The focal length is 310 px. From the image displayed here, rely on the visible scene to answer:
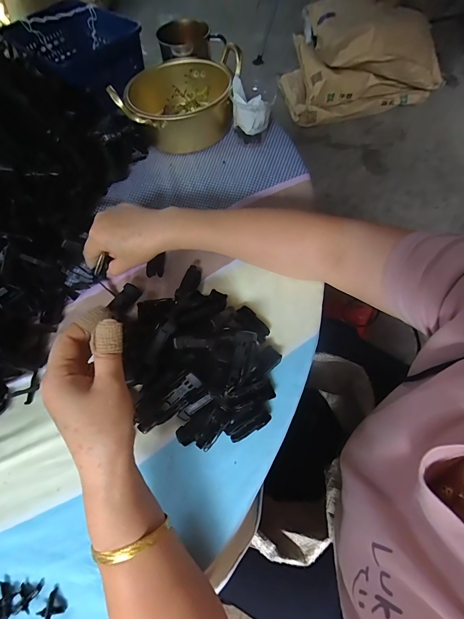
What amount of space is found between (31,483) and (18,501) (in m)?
0.02

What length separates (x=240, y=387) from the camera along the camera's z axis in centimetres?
32.3

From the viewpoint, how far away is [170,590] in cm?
21.7

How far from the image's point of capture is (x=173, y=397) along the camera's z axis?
11.74 inches

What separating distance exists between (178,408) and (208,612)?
0.15 meters

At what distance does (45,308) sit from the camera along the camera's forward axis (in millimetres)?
389

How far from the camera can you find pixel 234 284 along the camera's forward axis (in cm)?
39.5

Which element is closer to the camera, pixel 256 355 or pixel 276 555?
pixel 256 355

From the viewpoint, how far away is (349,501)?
283 mm

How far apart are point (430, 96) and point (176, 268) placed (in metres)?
2.35

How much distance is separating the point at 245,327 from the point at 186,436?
5.20 inches

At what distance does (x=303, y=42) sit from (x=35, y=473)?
2.32m

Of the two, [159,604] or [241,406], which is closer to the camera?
[159,604]

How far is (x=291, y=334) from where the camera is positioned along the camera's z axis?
0.36m

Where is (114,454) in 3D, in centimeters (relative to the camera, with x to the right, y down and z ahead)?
(-8.1, 9.9, 21.3)

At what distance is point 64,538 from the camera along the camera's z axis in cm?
28.5

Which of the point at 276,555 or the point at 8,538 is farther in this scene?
the point at 276,555

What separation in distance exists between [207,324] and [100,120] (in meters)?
0.38

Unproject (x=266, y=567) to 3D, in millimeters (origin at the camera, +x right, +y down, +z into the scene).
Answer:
(47, 357, 430)

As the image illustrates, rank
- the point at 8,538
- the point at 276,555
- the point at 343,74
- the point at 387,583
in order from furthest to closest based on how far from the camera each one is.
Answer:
the point at 343,74 > the point at 276,555 > the point at 8,538 > the point at 387,583

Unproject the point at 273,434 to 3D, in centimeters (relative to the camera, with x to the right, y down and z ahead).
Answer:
(4.2, 12.6, 31.4)

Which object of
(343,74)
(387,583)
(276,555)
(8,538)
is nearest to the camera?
(387,583)

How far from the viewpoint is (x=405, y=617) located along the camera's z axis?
18.3cm
